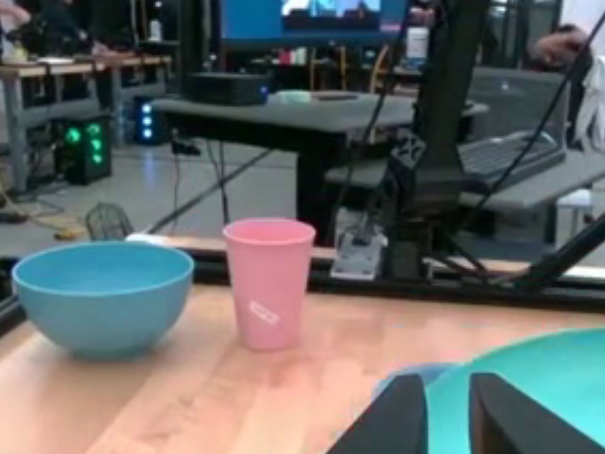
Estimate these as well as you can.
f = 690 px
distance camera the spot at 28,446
The depth of the spot at 28,446 is 0.49m.
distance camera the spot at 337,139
The depth of the spot at 337,139 is 1.22m.
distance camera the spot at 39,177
The depth of the spot at 39,177 is 5.07m.
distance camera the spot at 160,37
The depth of the spot at 160,37 is 5.61m.
